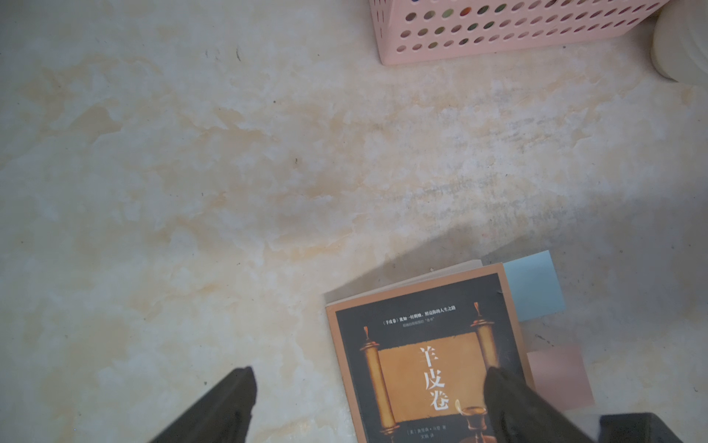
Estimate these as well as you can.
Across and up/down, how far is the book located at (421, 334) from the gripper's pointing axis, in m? Right by 0.047 metres and down by 0.063 metres.
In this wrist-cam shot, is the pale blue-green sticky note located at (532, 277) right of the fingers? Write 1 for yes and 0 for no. 1
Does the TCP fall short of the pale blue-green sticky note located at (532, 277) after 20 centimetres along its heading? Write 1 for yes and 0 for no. 0
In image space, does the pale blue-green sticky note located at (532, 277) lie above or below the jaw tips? Above.
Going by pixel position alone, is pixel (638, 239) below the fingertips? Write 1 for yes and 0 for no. 0.
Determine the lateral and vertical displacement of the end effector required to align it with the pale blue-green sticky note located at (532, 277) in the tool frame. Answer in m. Right by 0.151 metres and down by 0.045 metres.
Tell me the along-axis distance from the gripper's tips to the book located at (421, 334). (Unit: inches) 2.8 inches.
